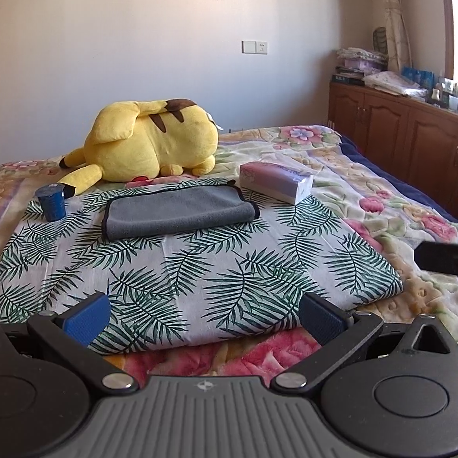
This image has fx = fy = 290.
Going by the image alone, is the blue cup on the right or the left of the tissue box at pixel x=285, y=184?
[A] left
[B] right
A
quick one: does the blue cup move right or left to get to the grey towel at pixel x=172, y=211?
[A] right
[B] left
A
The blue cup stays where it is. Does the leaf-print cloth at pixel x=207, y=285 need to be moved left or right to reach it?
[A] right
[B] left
B
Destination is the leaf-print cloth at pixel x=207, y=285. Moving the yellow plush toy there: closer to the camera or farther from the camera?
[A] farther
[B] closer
B
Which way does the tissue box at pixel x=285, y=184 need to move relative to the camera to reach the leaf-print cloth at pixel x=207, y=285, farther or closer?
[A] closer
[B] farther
A
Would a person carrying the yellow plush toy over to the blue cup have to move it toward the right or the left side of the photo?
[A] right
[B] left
B
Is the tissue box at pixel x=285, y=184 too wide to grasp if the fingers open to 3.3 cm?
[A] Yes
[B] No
A
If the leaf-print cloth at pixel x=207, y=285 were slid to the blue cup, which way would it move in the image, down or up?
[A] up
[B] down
A
